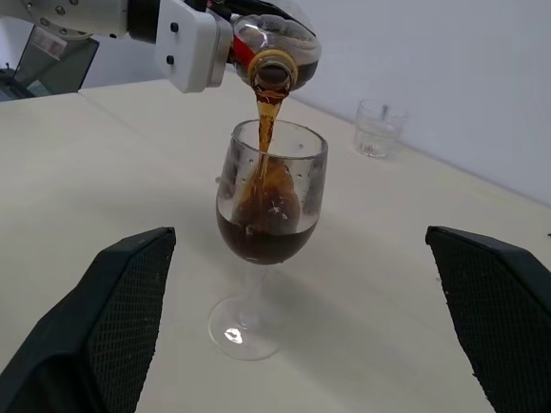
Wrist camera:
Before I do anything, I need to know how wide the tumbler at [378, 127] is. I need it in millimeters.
73

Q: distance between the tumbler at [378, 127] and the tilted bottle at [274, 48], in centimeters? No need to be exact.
40

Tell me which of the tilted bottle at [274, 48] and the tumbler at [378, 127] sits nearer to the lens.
tilted bottle

